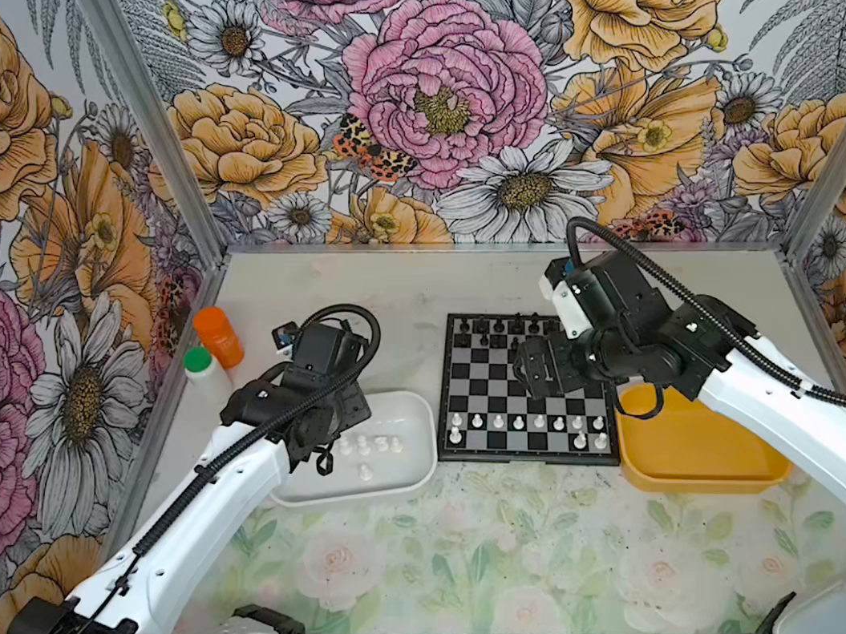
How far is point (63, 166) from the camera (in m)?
0.838
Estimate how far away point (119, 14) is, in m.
0.916
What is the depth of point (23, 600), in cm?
75.4
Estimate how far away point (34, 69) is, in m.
0.778
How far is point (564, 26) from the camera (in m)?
0.951
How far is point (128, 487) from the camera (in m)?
0.961
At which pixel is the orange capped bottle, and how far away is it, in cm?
(213, 325), 98.7 cm
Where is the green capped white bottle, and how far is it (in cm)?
(204, 380), 95.2 cm
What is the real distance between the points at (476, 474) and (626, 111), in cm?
66.4
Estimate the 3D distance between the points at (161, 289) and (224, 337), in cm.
18.4
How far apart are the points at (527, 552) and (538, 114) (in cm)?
71.1
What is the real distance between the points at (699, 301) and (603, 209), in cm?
71.4
